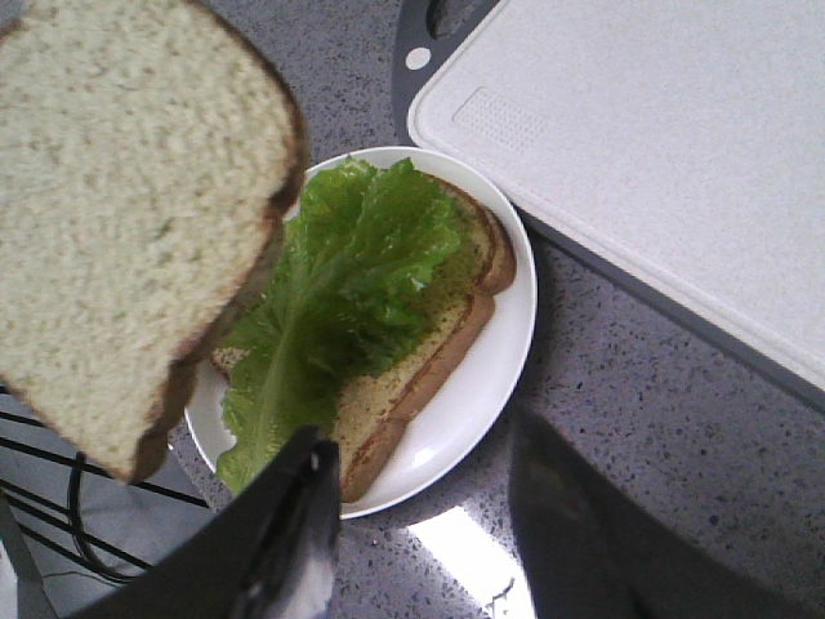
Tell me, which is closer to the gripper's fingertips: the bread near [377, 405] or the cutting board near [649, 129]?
the bread

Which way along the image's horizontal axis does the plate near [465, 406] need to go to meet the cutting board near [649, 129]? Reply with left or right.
right

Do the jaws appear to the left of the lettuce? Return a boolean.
false

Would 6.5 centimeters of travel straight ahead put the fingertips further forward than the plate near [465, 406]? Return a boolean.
false

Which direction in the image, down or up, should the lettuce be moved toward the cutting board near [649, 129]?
up

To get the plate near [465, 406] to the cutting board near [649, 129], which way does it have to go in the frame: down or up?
up

